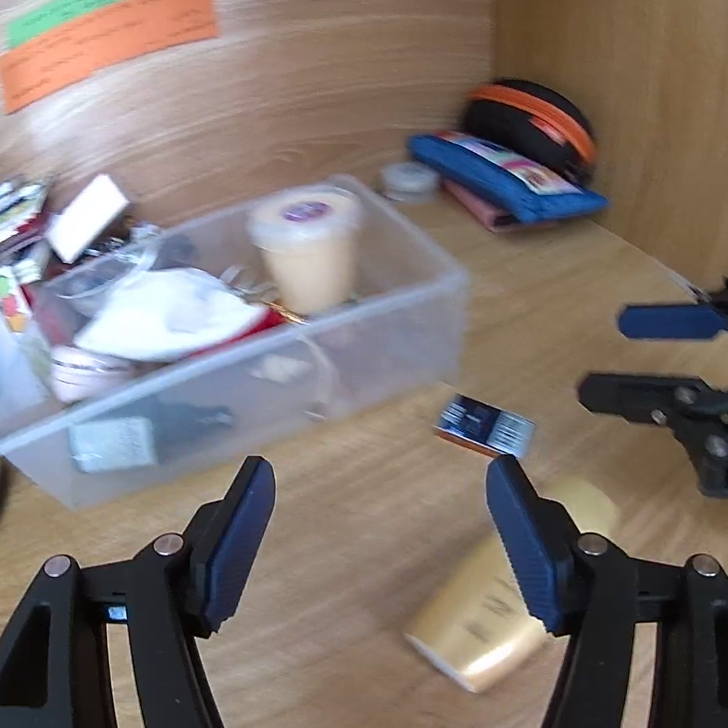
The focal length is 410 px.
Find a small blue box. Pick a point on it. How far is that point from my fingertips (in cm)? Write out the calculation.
Where the fingertips would meet: pixel (381, 466), depth ~ 13.1 cm
Small blue box: pixel (485, 426), depth ~ 21.1 cm
Ahead = object depth - fingertip depth = 21.1 - 13.1 = 8.0 cm
Right of the fingertips ~ 5.5 cm
Down from the fingertips ~ 0.1 cm
Straight-line distance = sqrt(ahead**2 + right**2 + down**2) = sqrt(8.0**2 + 5.5**2 + 0.1**2) = 9.7 cm
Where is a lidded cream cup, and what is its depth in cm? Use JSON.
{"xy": [309, 247], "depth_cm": 21.9}
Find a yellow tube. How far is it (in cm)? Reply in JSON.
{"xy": [489, 608], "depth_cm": 12.8}
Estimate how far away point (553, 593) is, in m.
0.062
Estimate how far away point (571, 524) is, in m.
0.077
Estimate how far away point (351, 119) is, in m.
0.382
